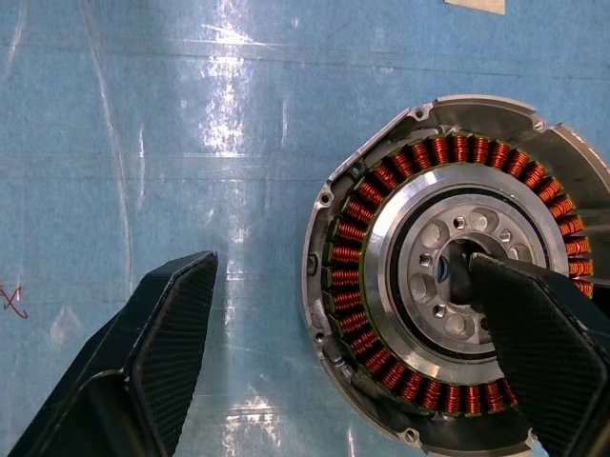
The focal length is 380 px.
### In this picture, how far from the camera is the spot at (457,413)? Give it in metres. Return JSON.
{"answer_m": 0.104}

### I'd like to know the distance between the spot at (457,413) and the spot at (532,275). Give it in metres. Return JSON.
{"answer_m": 0.051}

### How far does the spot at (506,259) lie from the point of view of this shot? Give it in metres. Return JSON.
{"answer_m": 0.086}

